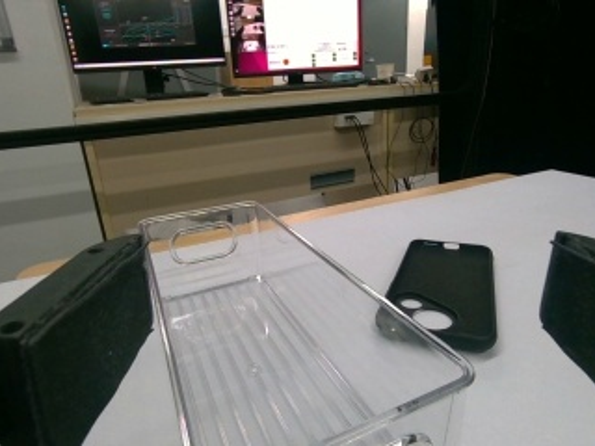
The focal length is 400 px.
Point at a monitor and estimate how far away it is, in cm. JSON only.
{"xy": [294, 36], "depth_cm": 176.9}
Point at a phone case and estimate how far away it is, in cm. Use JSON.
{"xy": [441, 283], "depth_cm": 34.4}
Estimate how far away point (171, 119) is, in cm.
108.6
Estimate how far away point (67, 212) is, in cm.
130.3
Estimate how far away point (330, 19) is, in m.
1.775
